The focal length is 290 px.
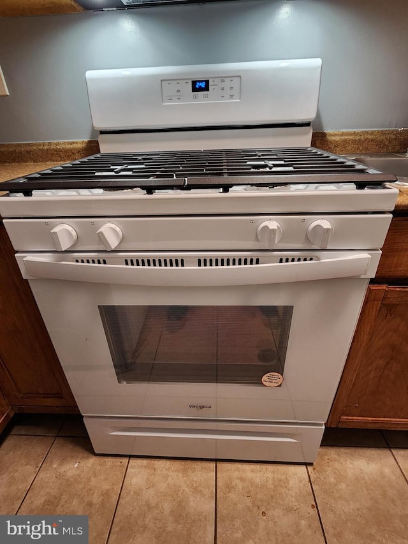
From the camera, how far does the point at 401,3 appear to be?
36.8 inches

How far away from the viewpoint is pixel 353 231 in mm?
568

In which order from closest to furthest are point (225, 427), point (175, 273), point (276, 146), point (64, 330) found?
point (175, 273) → point (64, 330) → point (225, 427) → point (276, 146)

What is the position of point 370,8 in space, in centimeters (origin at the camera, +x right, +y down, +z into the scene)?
(54, -86, 95)

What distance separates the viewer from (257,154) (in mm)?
899

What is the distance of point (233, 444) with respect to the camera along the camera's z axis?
2.99 ft

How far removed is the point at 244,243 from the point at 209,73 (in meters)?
0.70

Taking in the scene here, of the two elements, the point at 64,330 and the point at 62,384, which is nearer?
the point at 64,330

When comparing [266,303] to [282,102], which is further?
[282,102]

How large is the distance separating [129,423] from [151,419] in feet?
0.25

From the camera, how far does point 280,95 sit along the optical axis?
958 millimetres

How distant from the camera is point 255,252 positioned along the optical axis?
0.60 meters

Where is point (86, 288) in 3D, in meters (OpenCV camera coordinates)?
(-0.27, 0.04, 0.66)

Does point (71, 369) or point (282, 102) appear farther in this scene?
point (282, 102)

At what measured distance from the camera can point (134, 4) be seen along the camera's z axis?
94 centimetres

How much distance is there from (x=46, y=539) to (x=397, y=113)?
1.78 m

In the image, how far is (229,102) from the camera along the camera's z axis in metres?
0.97

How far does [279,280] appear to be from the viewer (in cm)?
59

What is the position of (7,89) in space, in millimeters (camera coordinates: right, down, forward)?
(-752, -699, 1110)

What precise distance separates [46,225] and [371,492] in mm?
1184

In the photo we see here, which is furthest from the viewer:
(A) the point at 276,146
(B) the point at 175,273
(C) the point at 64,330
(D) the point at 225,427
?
(A) the point at 276,146

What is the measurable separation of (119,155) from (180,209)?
0.57 meters

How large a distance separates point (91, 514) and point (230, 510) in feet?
1.36
